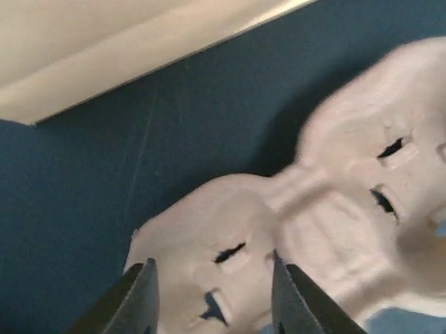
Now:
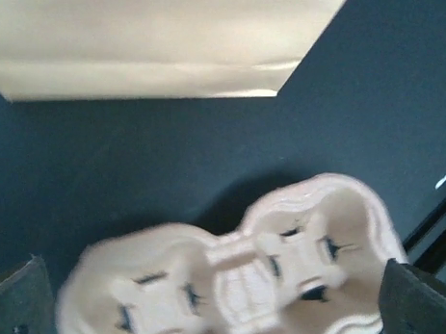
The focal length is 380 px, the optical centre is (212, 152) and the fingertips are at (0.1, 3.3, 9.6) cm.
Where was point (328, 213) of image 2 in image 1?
[438, 104]
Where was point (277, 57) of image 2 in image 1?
out of view
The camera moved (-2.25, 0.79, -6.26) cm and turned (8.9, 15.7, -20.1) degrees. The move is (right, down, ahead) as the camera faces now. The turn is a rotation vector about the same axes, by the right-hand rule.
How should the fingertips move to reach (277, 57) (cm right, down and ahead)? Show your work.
Match in image 1: out of view, so can't triangulate
Estimated depth ≈ 25.2 cm
Right of the camera = (x - centre x) × depth / focal length = (277 - 212) × 25.2 / 380 = 4.3 cm
Down from the camera = (y - centre y) × depth / focal length = (57 - 152) × 25.2 / 380 = -6.3 cm
From the fingertips = (right, down, depth) - fingertips = (4.3, -6.3, 25.2) - (0.1, 3.3, 9.6) = (4.2, -9.6, 15.6) cm
Is that point where the fingertips would close? no
